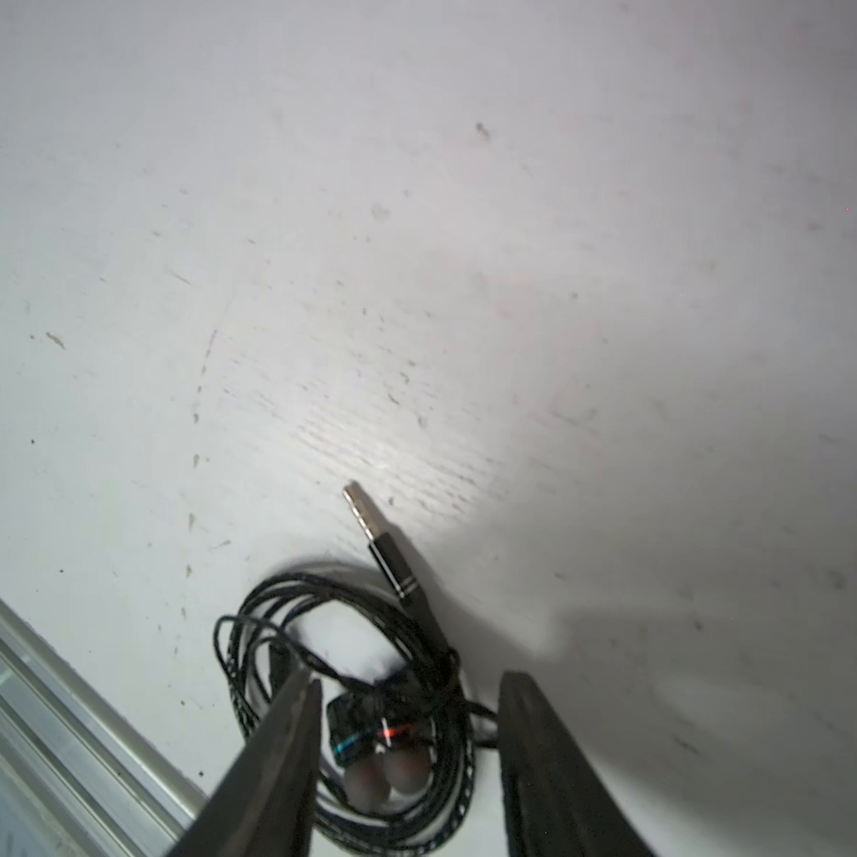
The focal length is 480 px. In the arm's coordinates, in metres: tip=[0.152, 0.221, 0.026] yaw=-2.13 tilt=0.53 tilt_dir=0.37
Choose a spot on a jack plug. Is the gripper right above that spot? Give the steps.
Jack plug: pixel (383, 537)
Spot straight below the gripper: (432, 653)
Offset right in the image ≈ -0.014 m
Offset up in the image ≈ 0.022 m
Image right, in the arm's axes = (cos(yaw), sin(yaw)) = (cos(-2.13), sin(-2.13)) = (-0.531, -0.848)
Image up, in the arm's axes = (-sin(yaw), cos(yaw)) = (0.848, -0.531)
Move = offset right * image right + offset up * image up = -0.014 * (-0.531, -0.848) + 0.022 * (0.848, -0.531) = (0.026, 0.000) m
Goal = tip + move = (0.152, 0.221) + (0.026, 0.000) = (0.178, 0.221) m
Length of the move = sqrt(0.026^2 + 0.000^2) = 0.026 m
Lined up (within 0.02 m)? 0.026 >= 0.02, so no
